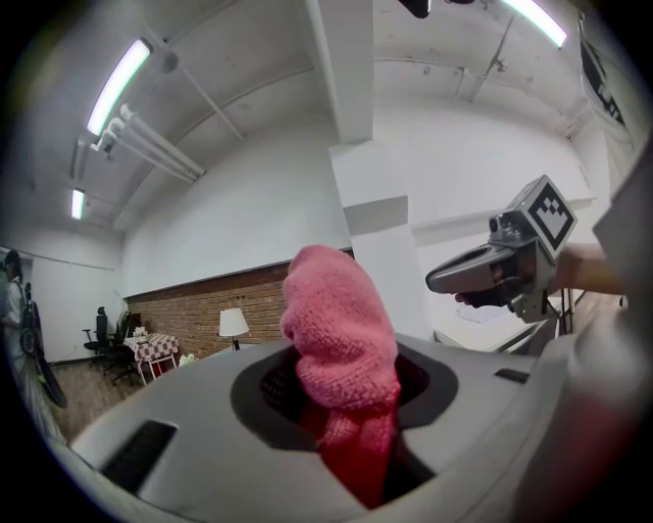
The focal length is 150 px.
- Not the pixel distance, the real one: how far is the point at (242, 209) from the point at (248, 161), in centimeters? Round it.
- It comes to 57cm.
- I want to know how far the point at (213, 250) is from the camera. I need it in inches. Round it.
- Estimated at 48in.
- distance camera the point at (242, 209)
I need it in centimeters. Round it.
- About 124cm.
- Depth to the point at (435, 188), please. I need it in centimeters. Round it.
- I'd say 105cm.
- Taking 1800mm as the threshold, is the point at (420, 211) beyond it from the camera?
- no
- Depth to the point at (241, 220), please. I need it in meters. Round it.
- Roughly 1.22m.
